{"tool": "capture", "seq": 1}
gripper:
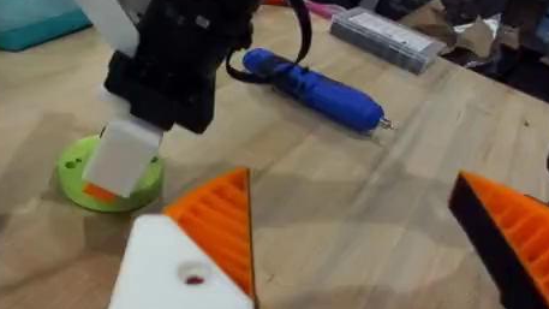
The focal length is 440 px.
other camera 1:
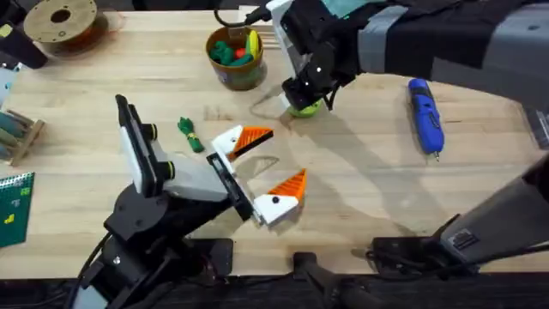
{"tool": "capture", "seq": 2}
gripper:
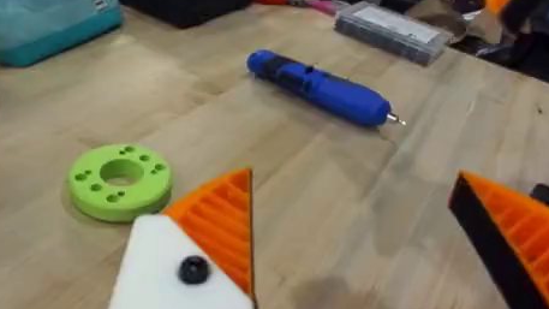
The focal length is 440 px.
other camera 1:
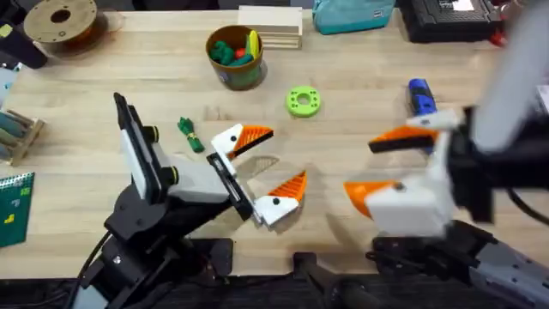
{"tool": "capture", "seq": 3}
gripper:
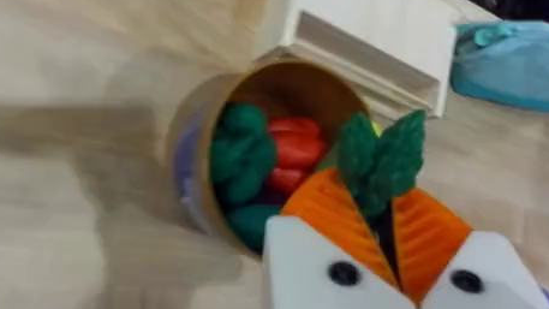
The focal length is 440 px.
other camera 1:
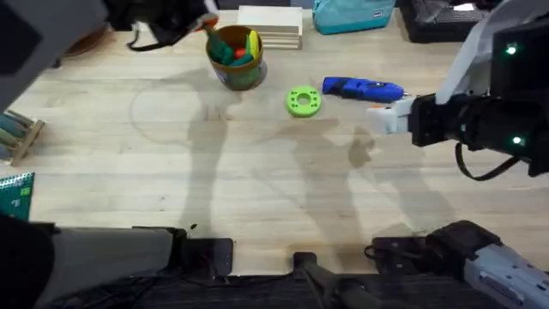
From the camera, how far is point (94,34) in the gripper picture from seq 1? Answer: 60.5 centimetres
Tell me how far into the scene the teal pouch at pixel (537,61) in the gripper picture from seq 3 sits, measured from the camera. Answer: 47.2 centimetres
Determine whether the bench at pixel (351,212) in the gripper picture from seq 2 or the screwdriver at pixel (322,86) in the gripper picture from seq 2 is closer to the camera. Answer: The bench
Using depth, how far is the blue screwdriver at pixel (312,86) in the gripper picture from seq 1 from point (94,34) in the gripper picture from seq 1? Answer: 31.4 centimetres
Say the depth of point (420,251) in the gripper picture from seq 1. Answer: 42.5 centimetres
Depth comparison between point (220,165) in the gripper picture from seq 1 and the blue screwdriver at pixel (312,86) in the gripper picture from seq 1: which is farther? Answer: The blue screwdriver at pixel (312,86) in the gripper picture from seq 1
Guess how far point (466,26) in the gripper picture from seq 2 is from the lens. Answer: 151.0 centimetres
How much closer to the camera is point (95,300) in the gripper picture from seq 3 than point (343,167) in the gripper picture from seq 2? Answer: 18.8 centimetres
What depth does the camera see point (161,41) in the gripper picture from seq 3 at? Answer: 34.5 centimetres
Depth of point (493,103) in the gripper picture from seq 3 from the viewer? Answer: 54.8 centimetres
